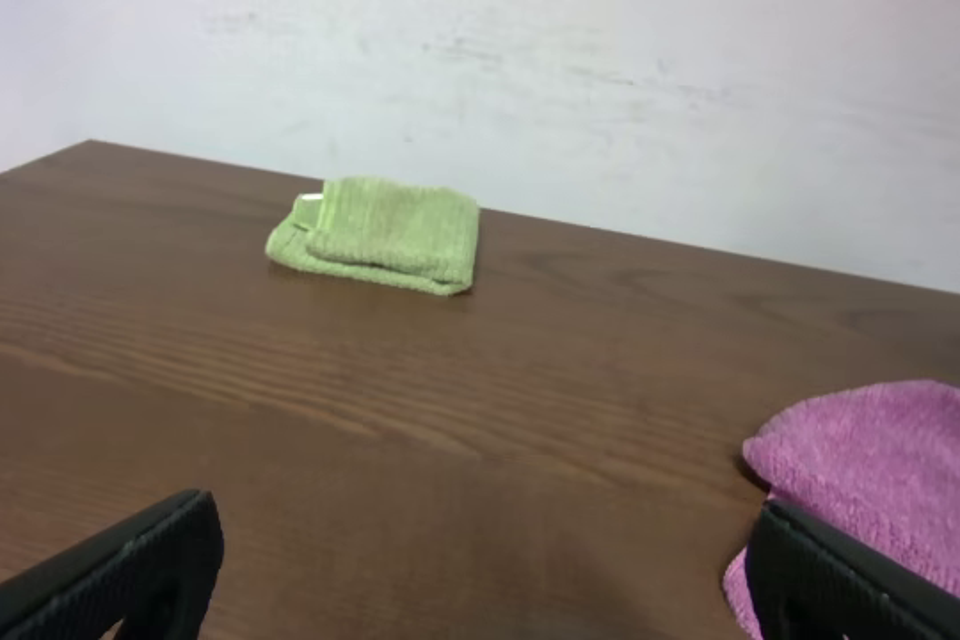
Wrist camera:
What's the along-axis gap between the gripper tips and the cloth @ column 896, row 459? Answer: 8.3 inches
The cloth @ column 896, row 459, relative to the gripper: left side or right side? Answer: right
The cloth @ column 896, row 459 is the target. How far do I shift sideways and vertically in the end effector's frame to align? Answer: 10.1 inches right and 6.3 inches down
